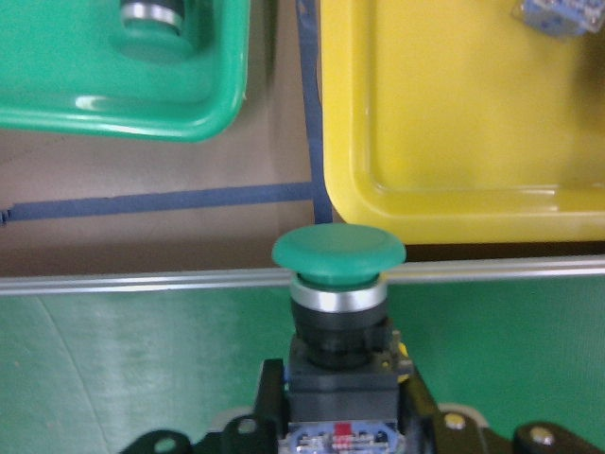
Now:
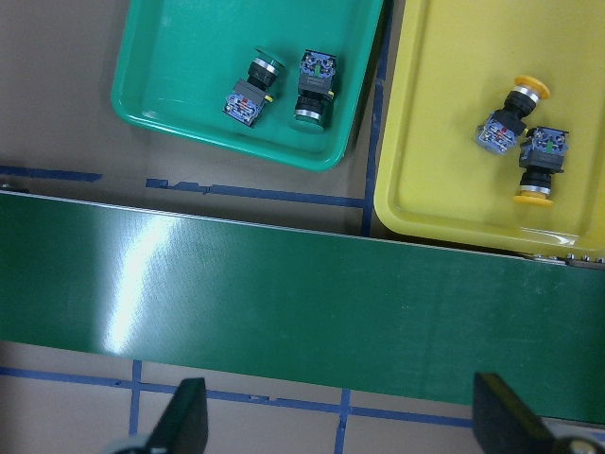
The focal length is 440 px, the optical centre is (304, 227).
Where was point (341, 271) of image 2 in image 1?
hidden
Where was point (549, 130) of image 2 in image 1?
out of view
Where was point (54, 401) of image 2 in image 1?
out of view
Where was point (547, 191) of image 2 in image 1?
out of view
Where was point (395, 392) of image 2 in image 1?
out of view
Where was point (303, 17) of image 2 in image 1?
out of view
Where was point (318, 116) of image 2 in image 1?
[172, 18]
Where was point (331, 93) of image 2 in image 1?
out of view
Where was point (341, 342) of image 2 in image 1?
out of view
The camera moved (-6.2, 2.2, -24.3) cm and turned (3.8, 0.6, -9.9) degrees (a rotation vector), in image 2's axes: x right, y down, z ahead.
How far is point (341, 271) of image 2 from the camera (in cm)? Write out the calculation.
Same point in image 1: hidden, so can't triangulate
Depth ≈ 42.0 cm
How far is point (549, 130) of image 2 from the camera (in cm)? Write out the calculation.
Same point in image 1: out of view, so can't triangulate
Depth ≈ 44.6 cm
